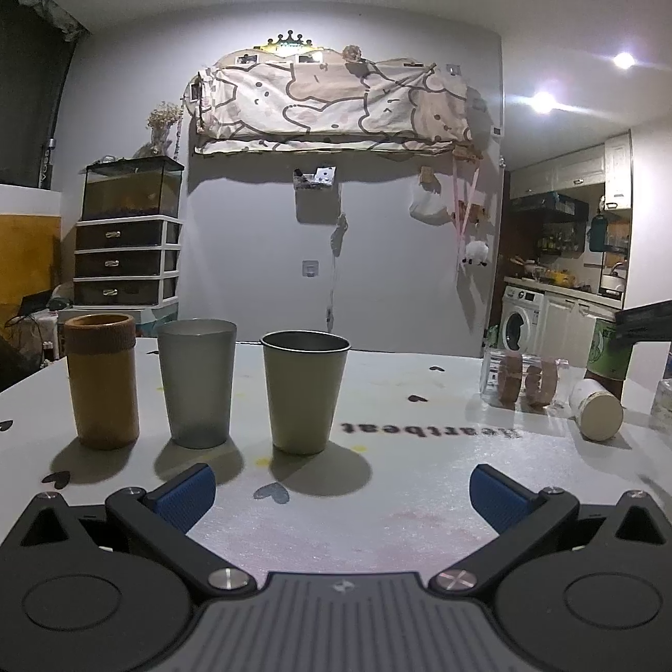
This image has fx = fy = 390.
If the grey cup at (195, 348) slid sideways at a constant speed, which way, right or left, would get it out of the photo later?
Right
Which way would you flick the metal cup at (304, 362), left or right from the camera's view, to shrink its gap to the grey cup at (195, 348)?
Left
